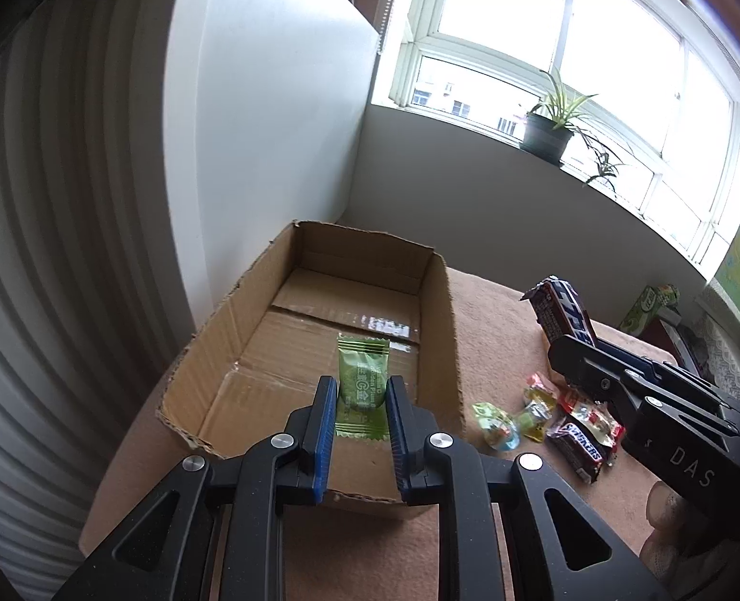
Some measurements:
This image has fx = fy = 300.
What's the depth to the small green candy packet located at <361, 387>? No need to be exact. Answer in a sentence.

The camera depth at the small green candy packet located at <361, 387> is 0.11 metres.

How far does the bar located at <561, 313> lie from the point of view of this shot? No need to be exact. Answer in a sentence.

The distance from the camera to the bar located at <561, 313> is 0.15 metres.

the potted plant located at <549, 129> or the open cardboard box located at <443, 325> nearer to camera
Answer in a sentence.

Between the open cardboard box located at <443, 325> and the potted plant located at <549, 129>, the nearer to the camera turns out to be the open cardboard box.

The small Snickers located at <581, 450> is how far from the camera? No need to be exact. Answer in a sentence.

The small Snickers located at <581, 450> is at a depth of 0.19 metres.

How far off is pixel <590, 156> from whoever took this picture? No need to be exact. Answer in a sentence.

From the lens, pixel <590, 156> is about 1.12 metres away.

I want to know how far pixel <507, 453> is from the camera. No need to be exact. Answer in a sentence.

From where the picture was taken, pixel <507, 453> is about 0.20 metres away.

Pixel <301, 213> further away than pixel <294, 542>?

yes

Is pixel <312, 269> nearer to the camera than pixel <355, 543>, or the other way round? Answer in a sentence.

Of pixel <355, 543> and pixel <312, 269>, nearest the camera position is pixel <355, 543>.

